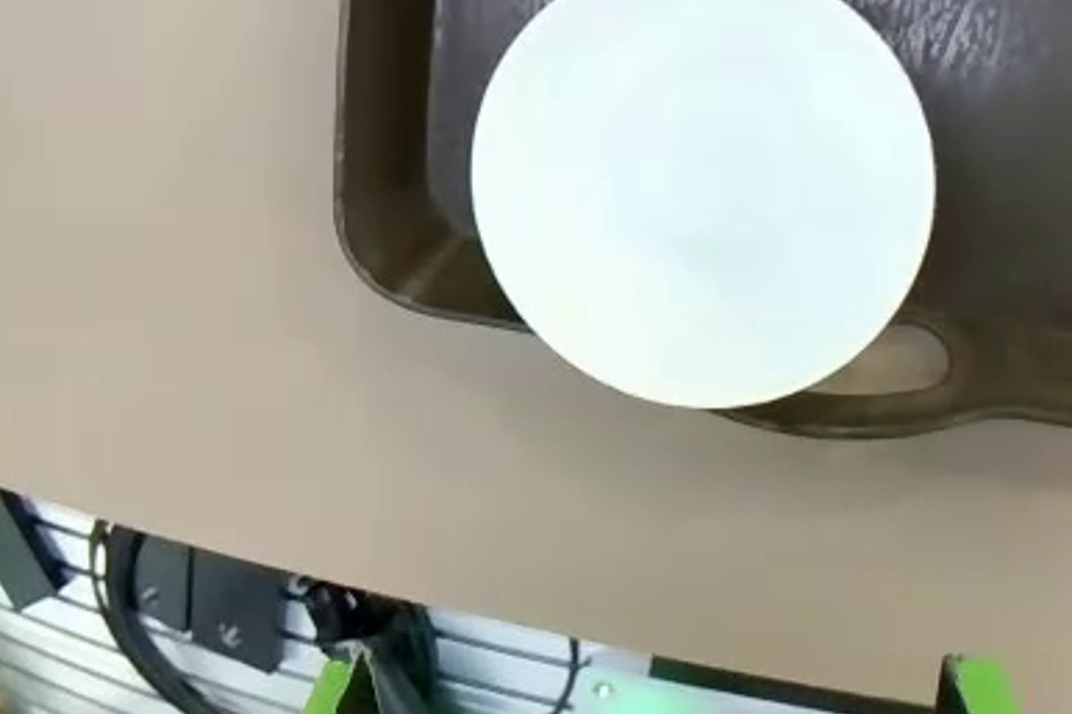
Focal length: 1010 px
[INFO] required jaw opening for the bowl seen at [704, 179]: 4 inches
